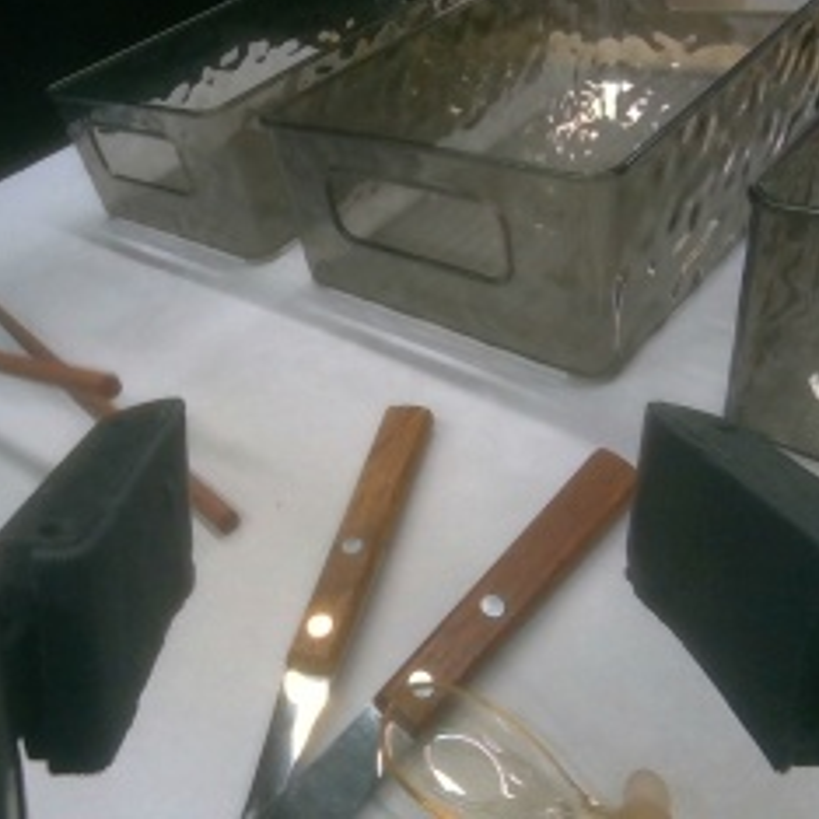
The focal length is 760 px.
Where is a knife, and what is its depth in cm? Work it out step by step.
Position in the image: (516, 596)
Edge pixels: (435, 630), (476, 668)
Size in the image = sqrt((476 - 435)^2 + (668 - 630)^2) = 56 px
True size ≈ 1.3 cm
Distance = focal length * true size / size in the image = 760 * 1.3 / 56 = 17.6 cm
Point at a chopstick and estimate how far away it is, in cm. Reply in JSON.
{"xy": [222, 516], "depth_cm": 24.2}
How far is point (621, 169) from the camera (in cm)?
20.8
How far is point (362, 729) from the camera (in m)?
0.17
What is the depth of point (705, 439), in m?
0.09
